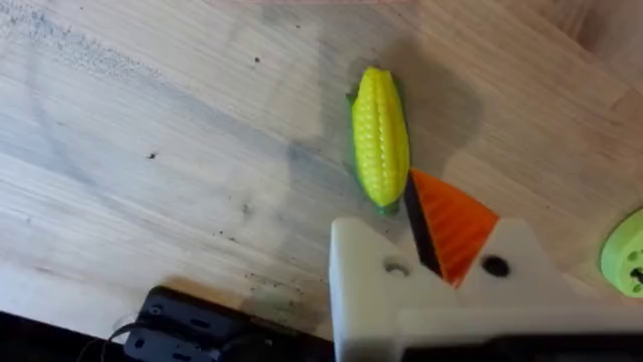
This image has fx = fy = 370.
what is distance of the spot at (x=316, y=102) to the camera
Answer in a sentence.
Answer: The spot at (x=316, y=102) sits 23.6 cm from the camera.
Depth comparison between the spot at (x=345, y=23) and the spot at (x=250, y=268): which is farther? Answer in a sentence.
Answer: Between the spot at (x=345, y=23) and the spot at (x=250, y=268), the greater distance from the camera belongs to the spot at (x=250, y=268).
How far from the camera would you say the spot at (x=171, y=146) is? Answer in a sentence.
Answer: The spot at (x=171, y=146) lies at roughly 23.6 cm from the camera.
In this picture, how far from the camera is the spot at (x=167, y=118)? Answer in a sentence.
Answer: The spot at (x=167, y=118) appears at a camera distance of 23.0 cm.
What depth does the camera see the spot at (x=114, y=280) at? Answer in a sentence.
Answer: The depth of the spot at (x=114, y=280) is 26.3 cm.
